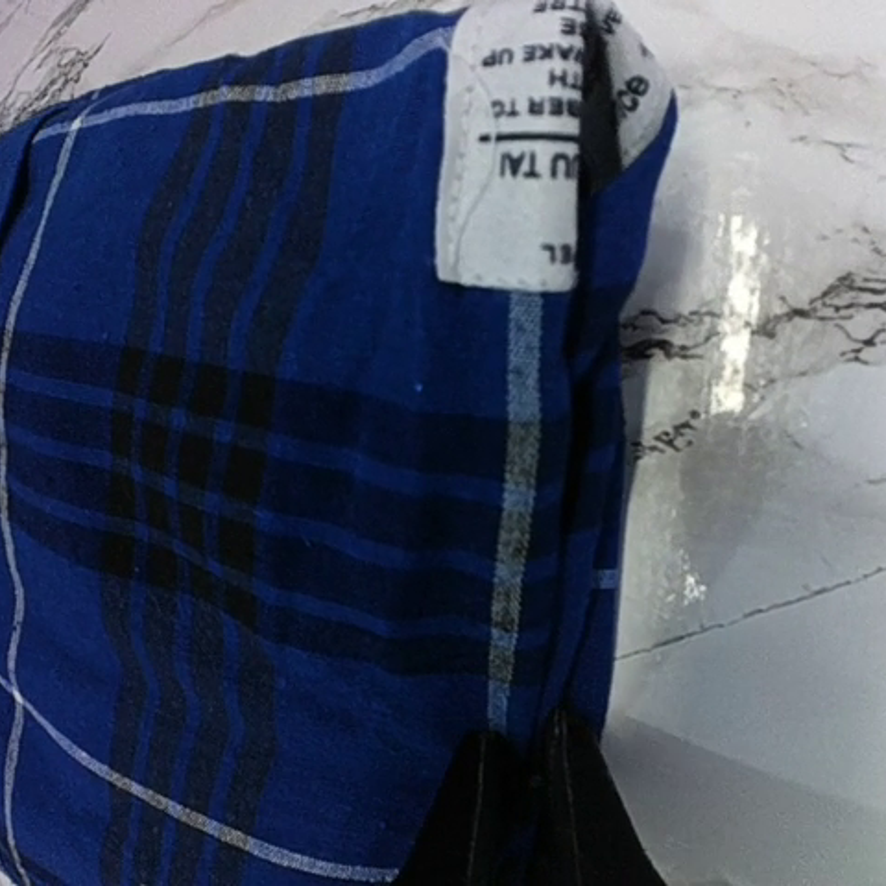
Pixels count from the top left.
If I poke the blue shirt at x=274, y=488 on its right side, will it slide toward the centre of the photo?
no
Poking the blue shirt at x=274, y=488 so it moves toward the image's vertical centre line: left or right side?
left
